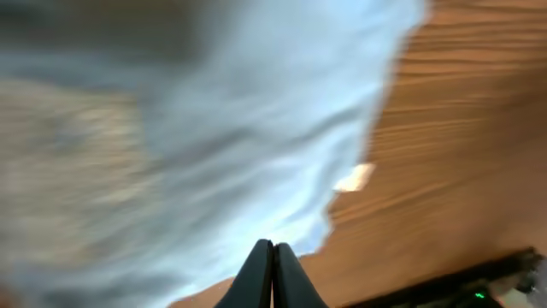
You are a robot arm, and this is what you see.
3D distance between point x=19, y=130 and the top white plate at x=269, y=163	can't see any top white plate
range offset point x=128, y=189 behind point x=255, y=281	12.1 cm
